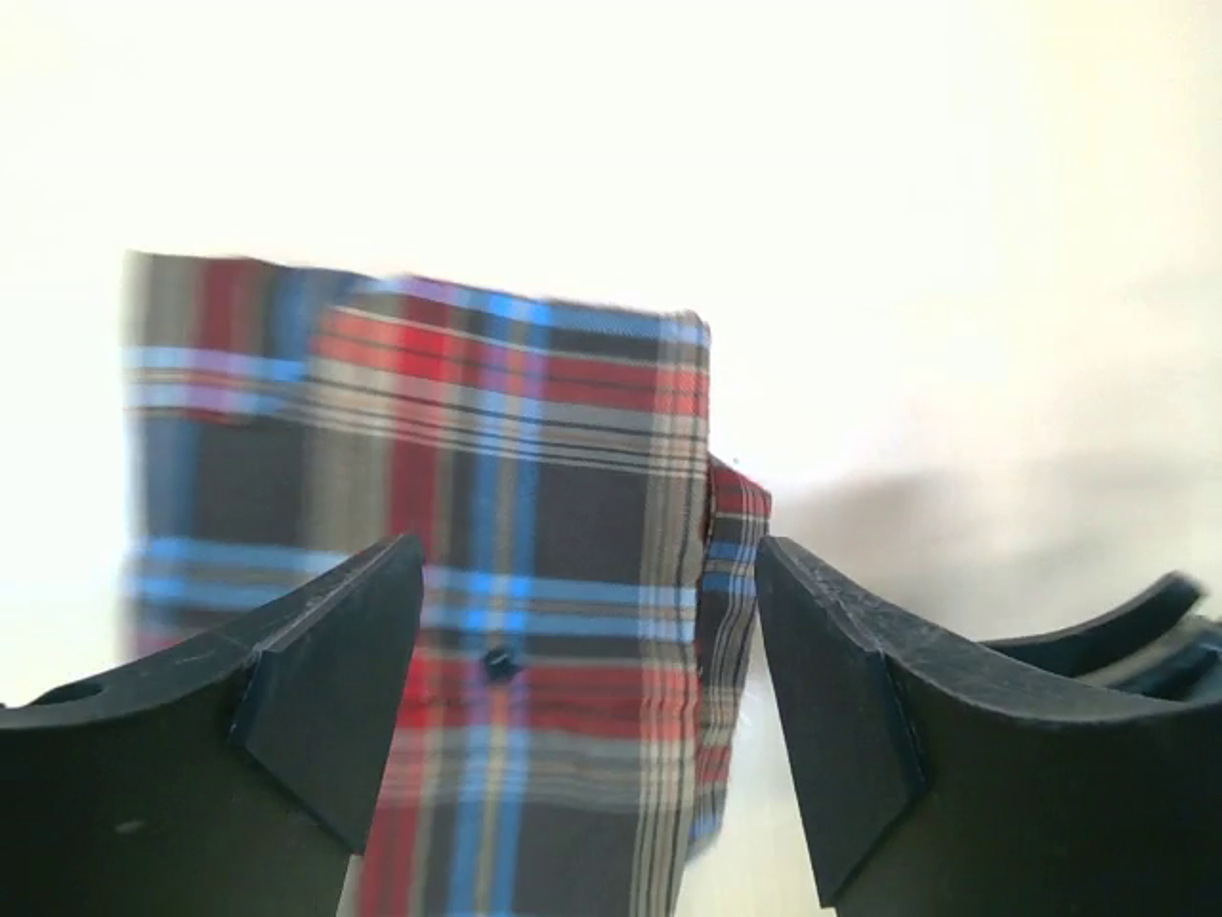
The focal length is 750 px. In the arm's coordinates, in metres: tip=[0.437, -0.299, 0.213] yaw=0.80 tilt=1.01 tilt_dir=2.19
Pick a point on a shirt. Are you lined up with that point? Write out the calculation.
Shirt: pixel (499, 497)
Going straight down, the gripper lands at: (500, 545)
Gap right in the image ~ 0.000 m
Gap up in the image ~ 0.019 m
Image right, in the arm's axes = (cos(yaw), sin(yaw)) = (cos(0.80), sin(0.80)) = (0.697, 0.717)
Image up, in the arm's axes = (-sin(yaw), cos(yaw)) = (-0.717, 0.697)
Move = gap right * image right + gap up * image up = 0.000 * (0.697, 0.717) + 0.019 * (-0.717, 0.697) = (-0.014, 0.013) m
New position = tip + move = (0.437, -0.299) + (-0.014, 0.013) = (0.423, -0.286) m
Length of the move = sqrt((-0.014)**2 + 0.013**2) = 0.019 m
Lined up (within 0.02 m)? 0.019 < 0.02, so yes
